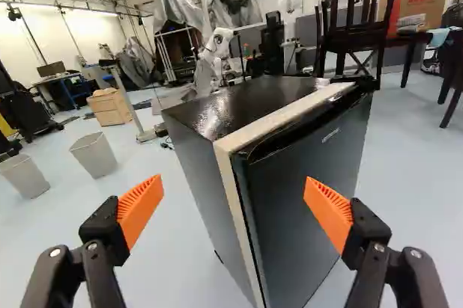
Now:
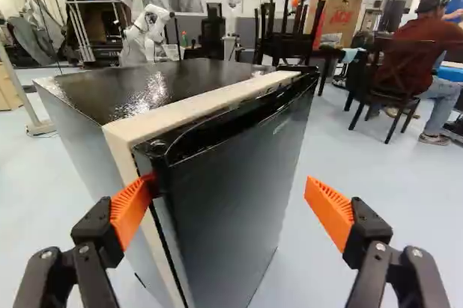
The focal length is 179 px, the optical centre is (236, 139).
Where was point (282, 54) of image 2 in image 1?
[349, 49]
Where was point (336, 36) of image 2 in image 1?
[418, 18]
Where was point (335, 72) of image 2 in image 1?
[424, 56]
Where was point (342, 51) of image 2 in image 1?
[428, 33]
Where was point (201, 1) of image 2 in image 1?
[260, 11]
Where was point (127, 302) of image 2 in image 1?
[209, 272]
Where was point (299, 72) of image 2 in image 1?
[353, 83]
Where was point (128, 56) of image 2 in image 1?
[201, 73]
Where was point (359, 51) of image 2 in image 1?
[451, 30]
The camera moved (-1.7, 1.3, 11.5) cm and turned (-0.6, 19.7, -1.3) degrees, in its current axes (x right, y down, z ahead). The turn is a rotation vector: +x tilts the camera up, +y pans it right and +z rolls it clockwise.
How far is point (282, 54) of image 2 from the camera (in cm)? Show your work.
In image 1: (349, 49)
Lens distortion: small
Without the rotation = (349, 49) rotated by (0.6, -19.7, 1.3) degrees = (278, 61)
Parallax in y = 61 - 54 = 7 px, too small to triangulate
Estimated depth ≈ 197.3 cm
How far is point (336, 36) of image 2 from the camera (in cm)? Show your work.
In image 1: (418, 18)
Lens distortion: too large to triangulate
Estimated depth ≈ 203.2 cm
